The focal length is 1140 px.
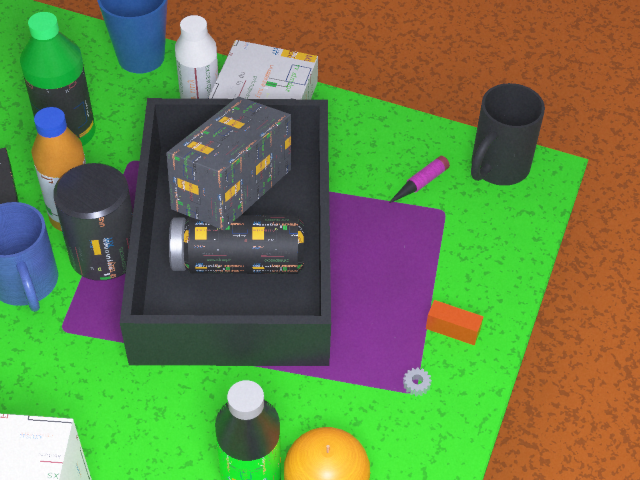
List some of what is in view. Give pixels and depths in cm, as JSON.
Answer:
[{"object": "gear", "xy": [417, 387], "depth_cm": 111.6}, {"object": "bottle", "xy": [57, 75], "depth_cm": 122.5}]

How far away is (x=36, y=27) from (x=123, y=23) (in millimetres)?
143

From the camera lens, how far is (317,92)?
138.1 centimetres

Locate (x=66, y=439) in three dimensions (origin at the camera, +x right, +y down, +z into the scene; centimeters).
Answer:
(-20.0, 15.7, 89.9)

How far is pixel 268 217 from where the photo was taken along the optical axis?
1181 millimetres

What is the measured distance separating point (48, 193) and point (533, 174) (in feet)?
1.772

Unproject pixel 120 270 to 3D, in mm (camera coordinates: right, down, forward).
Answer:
(-209, 32, 1194)

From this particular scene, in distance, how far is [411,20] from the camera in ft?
8.300

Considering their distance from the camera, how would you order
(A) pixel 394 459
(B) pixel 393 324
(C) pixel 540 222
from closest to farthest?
(A) pixel 394 459 < (B) pixel 393 324 < (C) pixel 540 222

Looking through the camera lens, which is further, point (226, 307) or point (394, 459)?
point (226, 307)

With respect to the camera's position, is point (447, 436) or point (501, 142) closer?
point (447, 436)

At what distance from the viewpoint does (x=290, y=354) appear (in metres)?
1.123

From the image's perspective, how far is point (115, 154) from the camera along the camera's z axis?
131.2 centimetres

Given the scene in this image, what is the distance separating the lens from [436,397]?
1.121 metres

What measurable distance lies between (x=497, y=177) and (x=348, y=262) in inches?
8.02

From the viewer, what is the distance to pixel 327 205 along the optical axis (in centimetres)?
117.2

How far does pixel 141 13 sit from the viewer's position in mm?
1398

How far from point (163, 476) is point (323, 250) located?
268 mm
